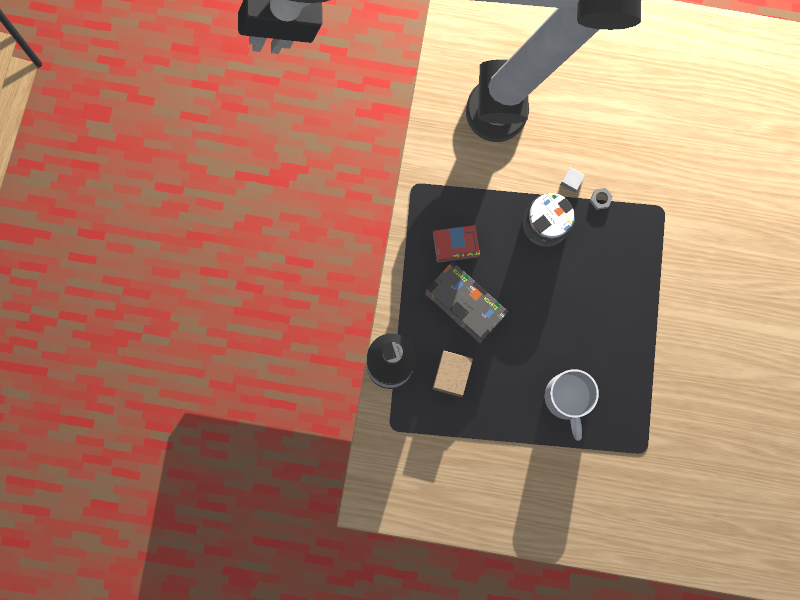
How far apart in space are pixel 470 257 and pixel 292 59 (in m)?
0.931

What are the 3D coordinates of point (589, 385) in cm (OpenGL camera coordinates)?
(31.0, -14.0, -271.2)

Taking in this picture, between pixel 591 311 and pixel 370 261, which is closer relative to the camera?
pixel 591 311

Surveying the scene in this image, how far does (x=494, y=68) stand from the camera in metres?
2.618

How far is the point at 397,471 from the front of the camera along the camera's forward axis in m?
2.726

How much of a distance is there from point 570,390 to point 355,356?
78.9 cm

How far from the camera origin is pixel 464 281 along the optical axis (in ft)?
8.811

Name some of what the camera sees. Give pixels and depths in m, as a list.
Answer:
- bottle (390, 360): 2.441 m
- nut (596, 203): 2.761 m

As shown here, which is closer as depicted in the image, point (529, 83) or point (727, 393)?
point (529, 83)

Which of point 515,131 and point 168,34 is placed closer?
point 515,131

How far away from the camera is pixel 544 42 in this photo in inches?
90.10

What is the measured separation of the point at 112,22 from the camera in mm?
3499

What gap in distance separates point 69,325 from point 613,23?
1.698 metres

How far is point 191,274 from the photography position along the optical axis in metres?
3.445

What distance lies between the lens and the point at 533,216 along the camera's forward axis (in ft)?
8.787

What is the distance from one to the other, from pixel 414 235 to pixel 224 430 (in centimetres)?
84.1

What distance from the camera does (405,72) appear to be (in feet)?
11.485

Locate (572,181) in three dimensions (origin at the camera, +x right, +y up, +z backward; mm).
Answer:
(287, 197, -2755)
